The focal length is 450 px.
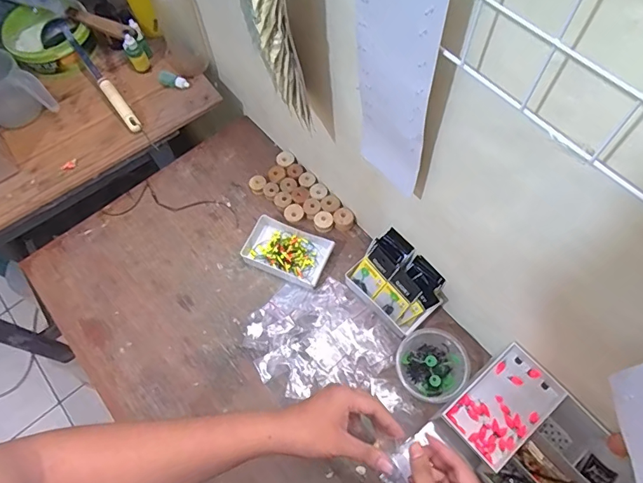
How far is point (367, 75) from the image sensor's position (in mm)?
445

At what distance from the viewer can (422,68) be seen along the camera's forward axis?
0.371 metres

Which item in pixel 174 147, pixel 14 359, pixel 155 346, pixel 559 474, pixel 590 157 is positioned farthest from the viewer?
pixel 14 359

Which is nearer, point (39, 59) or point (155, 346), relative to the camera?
point (155, 346)

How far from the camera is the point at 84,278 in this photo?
78.7 cm

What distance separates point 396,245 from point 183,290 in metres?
0.366

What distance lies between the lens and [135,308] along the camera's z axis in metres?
0.759

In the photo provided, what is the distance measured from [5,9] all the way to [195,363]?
76.8 centimetres

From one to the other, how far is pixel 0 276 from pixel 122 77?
0.942 m

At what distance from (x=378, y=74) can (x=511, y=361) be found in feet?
1.399

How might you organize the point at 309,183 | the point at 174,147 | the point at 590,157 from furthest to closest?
the point at 174,147, the point at 309,183, the point at 590,157

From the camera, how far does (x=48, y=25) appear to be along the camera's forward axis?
839mm

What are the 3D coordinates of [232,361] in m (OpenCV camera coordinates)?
(-0.140, 0.189, 0.713)

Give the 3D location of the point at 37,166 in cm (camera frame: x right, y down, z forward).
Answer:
(-49.1, -12.9, 78.3)

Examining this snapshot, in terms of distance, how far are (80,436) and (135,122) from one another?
0.559m

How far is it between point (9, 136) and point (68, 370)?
2.751 ft

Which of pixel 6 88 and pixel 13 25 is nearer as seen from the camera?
pixel 6 88

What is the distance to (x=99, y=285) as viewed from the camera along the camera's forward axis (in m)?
0.780

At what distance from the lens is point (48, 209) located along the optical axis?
793mm

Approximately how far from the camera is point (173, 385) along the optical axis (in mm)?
697

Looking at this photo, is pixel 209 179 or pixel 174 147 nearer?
pixel 209 179

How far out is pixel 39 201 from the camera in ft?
2.517

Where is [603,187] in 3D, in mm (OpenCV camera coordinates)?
(218, -42, 350)
